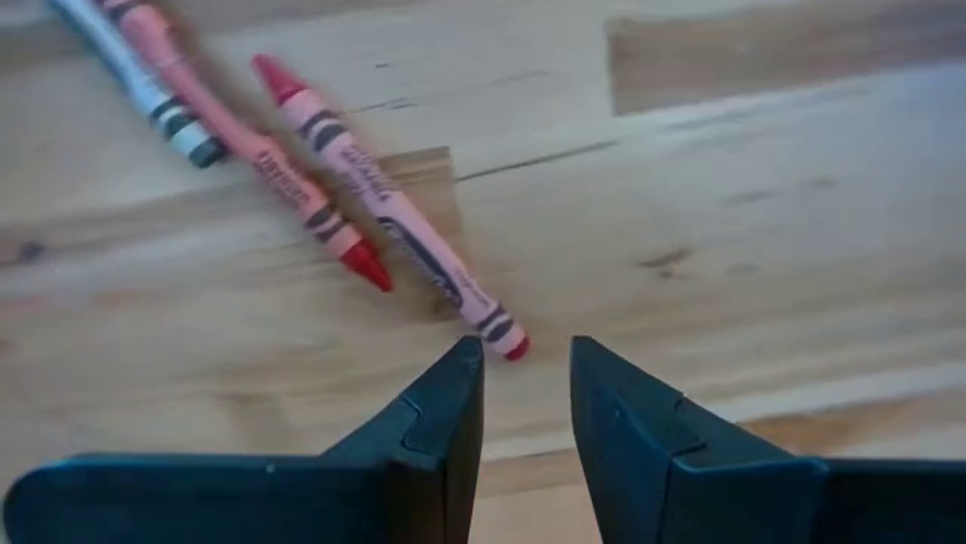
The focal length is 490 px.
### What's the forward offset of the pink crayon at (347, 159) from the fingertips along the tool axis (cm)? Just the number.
2.3

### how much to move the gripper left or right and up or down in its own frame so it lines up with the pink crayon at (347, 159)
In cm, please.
4.3 left / 4.2 up

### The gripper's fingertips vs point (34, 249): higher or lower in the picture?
lower

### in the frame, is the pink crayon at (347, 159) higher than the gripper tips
yes

